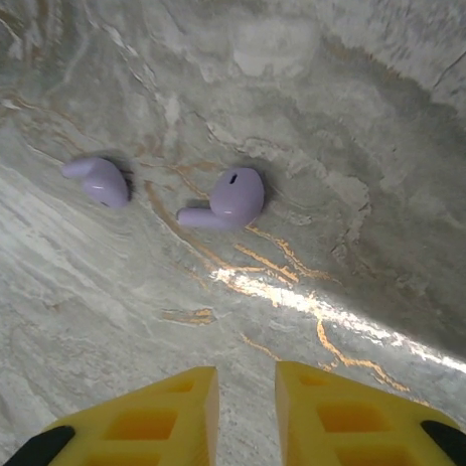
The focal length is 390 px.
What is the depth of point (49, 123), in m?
0.153
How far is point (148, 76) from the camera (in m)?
0.125
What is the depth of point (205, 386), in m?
0.078
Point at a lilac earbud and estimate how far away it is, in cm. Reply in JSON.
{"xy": [237, 197], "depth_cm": 10.9}
